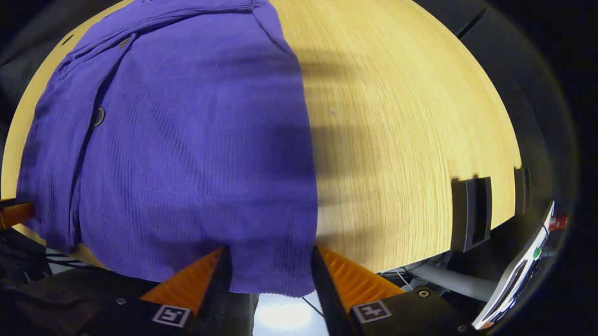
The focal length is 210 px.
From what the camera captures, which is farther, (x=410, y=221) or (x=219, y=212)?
(x=410, y=221)

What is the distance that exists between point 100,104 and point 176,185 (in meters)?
0.138

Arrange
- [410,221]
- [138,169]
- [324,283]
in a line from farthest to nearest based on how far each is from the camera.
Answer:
[410,221]
[138,169]
[324,283]

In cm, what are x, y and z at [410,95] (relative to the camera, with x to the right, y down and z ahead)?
(11.5, -8.2, 17.5)

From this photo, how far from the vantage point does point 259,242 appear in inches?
5.16

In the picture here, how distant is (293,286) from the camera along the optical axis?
12.9 cm

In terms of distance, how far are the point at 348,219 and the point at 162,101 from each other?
18.1 centimetres

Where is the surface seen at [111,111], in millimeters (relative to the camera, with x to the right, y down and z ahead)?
(-167, -64, 124)

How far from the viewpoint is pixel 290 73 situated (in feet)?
0.516

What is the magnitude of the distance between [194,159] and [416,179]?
0.177m

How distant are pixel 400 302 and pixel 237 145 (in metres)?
0.143

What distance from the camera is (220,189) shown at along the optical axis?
5.11 inches

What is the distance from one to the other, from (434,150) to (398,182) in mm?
59

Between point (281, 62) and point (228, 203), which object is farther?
point (281, 62)

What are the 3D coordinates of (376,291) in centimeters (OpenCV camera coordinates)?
(4.3, 6.8, 8.1)

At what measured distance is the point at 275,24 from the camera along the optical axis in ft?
0.560

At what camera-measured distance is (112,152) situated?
0.119m

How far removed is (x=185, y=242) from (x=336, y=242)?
0.360 feet

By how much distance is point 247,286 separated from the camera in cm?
12.6

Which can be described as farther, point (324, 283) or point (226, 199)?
point (226, 199)

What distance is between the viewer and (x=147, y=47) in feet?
0.470

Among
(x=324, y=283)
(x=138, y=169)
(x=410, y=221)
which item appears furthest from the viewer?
(x=410, y=221)

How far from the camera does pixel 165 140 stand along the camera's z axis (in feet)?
0.426
